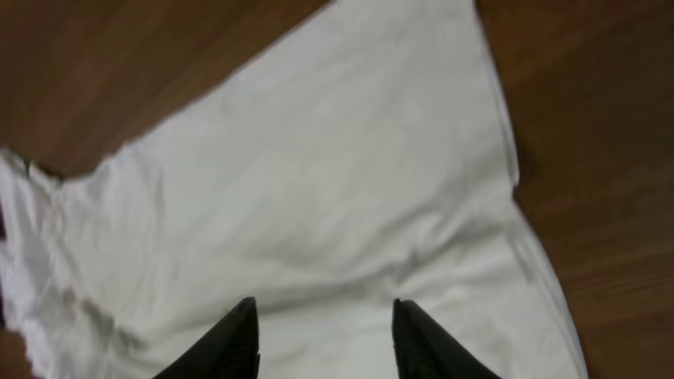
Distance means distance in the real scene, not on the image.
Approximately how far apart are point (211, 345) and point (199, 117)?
0.903 ft

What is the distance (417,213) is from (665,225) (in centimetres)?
13.6

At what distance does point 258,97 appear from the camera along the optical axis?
0.910ft

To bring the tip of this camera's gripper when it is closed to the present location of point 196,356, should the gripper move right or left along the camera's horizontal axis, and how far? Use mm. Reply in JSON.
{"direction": "left", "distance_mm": 25}

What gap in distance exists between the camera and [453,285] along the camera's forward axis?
9.53 inches

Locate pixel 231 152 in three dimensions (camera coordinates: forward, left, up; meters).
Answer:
(0.298, 0.090, 0.032)

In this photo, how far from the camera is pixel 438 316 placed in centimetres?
25.1

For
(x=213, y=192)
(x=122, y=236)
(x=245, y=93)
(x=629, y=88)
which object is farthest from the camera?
(x=122, y=236)

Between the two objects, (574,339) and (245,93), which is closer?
(574,339)

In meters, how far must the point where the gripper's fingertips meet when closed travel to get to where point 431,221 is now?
0.161

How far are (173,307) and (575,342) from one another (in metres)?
0.364

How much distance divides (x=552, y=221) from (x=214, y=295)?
298mm

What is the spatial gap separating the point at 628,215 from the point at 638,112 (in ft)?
0.190

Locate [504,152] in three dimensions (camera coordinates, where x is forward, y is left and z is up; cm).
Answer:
(21.4, -10.8, 2.3)

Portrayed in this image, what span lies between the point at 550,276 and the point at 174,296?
0.348 meters

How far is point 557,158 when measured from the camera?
20.3 centimetres

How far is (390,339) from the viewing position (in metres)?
0.270

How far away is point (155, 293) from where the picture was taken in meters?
0.375

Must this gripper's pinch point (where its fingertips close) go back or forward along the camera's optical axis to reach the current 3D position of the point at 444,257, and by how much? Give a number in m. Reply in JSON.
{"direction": "forward", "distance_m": 0.146}

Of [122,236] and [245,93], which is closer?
[245,93]

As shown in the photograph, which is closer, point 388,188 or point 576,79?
point 576,79

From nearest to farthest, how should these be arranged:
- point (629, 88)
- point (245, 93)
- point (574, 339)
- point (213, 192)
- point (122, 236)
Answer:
point (629, 88)
point (574, 339)
point (245, 93)
point (213, 192)
point (122, 236)

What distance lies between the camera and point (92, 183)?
38.5 centimetres

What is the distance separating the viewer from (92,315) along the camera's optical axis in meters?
0.434

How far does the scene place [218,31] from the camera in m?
0.281

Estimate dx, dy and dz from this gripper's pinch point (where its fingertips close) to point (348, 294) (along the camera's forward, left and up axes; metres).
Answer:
(0.183, -0.012, -0.051)

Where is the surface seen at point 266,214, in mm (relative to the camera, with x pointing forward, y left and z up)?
(296, 58, -22)
